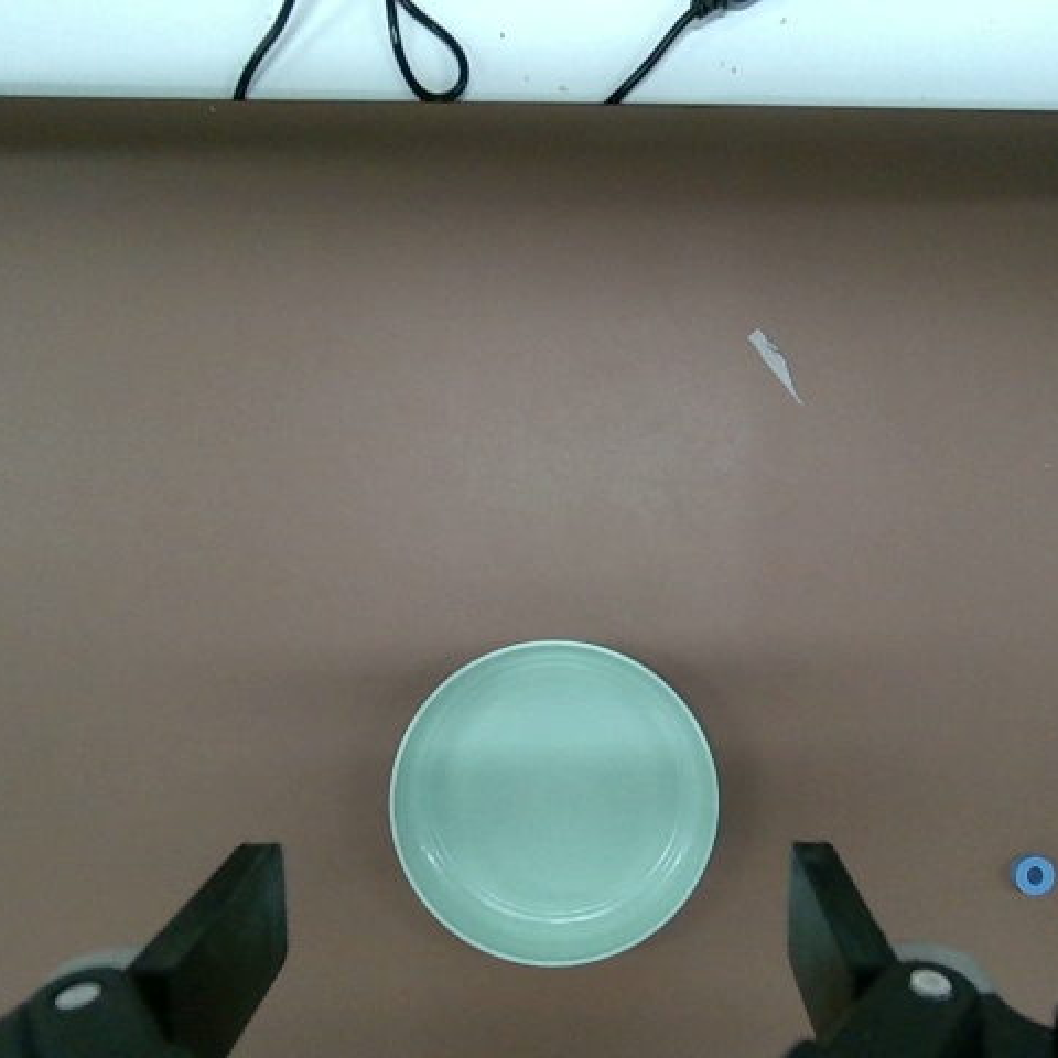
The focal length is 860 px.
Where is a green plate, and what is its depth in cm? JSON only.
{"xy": [554, 783], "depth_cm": 53.8}
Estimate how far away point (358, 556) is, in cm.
54.3
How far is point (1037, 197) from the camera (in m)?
0.546
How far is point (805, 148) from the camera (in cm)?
54.6
